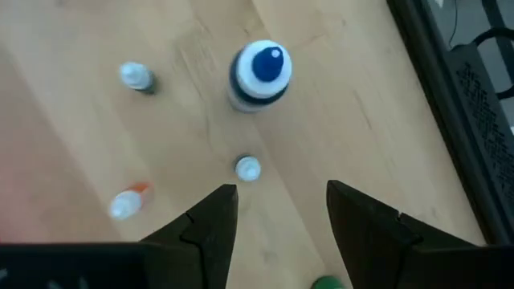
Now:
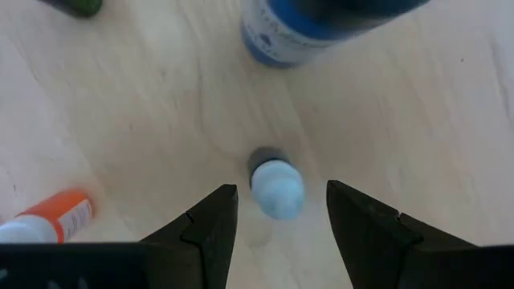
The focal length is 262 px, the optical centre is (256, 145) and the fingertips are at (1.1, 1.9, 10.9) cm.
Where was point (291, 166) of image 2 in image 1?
[256, 159]
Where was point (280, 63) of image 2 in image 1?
[249, 112]
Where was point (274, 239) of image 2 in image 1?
[252, 205]
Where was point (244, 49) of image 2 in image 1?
[230, 106]
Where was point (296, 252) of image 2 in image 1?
[266, 213]
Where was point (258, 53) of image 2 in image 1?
[237, 109]
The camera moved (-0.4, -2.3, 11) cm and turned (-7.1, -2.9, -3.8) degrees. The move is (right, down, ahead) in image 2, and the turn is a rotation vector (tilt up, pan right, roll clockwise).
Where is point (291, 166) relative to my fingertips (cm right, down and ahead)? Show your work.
Match in image 1: (256, 159)
Lens distortion: small
Without the rotation = (256, 159) rotated by (7.1, 2.9, 3.8) degrees = (269, 127)
Shift in y = 127 - 166 = -39 px
Pixels from centre = 127 - 145 = -18 px
Depth = (focal length * move down - pixels from centre * move ahead) / shift = (262 * (-2.3) - (-18) * 11) / (-39) = (-602.6 - (-198)) / (-39) = -404.6 / (-39) = 10.4 cm
Right of the camera = (x - centre x) * depth / focal length = (291 - 256) * 10.4 / 262 = 1.4 cm
Down from the camera = (y - centre y) * depth / focal length = (166 - 145) * 10.4 / 262 = 0.8 cm
Offset = (right, down, depth) - fingertips = (1.4, 0.8, 10.4) - (1.1, 1.9, 10.9) = (0.3, -1.1, -0.5) cm
Is that point where the fingertips would close? maybe
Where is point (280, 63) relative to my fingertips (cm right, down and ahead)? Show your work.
Match in image 1: (249, 112)
Lens distortion: small, but the point shifts too little to triangulate reliably
Depth ≈ 10.5 cm
Right of the camera = (x - centre x) * depth / focal length = (280 - 256) * 10.5 / 262 = 1.0 cm
Down from the camera = (y - centre y) * depth / focal length = (63 - 145) * 10.5 / 262 = -3.3 cm
Offset = (right, down, depth) - fingertips = (1.0, -3.3, 10.5) - (1.1, 1.9, 10.9) = (-0.1, -5.2, -0.4) cm
Is that point where the fingertips would close? no
